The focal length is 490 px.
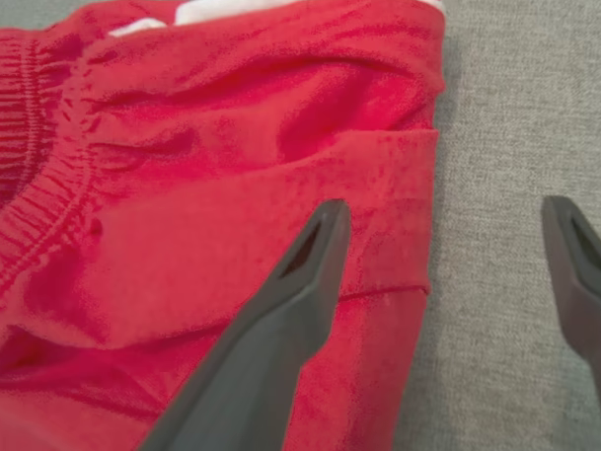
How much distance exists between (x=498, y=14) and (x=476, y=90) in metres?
0.03

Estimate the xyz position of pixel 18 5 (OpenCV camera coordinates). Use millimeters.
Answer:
(-140, -111, 271)

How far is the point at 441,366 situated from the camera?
0.14 metres

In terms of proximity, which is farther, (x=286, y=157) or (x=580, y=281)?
(x=286, y=157)

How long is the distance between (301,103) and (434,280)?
0.222 feet

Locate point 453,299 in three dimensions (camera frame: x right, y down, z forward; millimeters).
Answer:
(45, 23, 142)

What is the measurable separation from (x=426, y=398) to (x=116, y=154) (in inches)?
5.02

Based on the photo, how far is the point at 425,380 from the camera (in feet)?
0.47

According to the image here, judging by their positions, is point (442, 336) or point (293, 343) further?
point (442, 336)

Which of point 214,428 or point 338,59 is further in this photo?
point 338,59

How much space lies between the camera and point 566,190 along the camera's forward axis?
0.431 ft

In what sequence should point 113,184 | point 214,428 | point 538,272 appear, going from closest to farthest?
1. point 214,428
2. point 538,272
3. point 113,184

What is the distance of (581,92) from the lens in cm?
13.4

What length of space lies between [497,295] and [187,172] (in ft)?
0.35

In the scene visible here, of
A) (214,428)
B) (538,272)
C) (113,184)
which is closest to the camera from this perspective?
(214,428)

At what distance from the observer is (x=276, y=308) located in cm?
8.4

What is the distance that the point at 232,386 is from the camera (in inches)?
2.90

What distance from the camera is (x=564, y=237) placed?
85 mm

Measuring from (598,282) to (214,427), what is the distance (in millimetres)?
62

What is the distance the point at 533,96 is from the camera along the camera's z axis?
0.14 meters

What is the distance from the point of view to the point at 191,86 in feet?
0.55

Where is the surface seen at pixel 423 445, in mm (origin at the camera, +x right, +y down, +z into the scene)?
(35, 63, 141)

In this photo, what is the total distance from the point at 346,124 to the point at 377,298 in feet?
0.18
